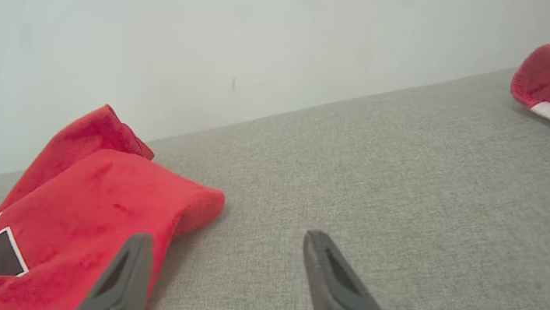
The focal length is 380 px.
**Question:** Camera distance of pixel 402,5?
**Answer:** about 0.532 m

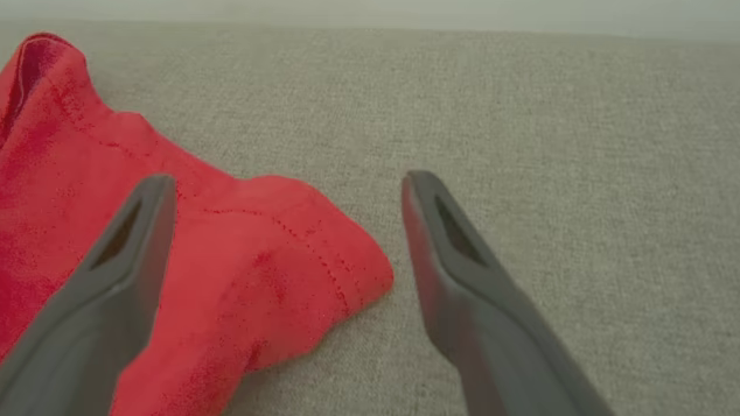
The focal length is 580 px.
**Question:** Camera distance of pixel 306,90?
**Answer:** about 0.271 m

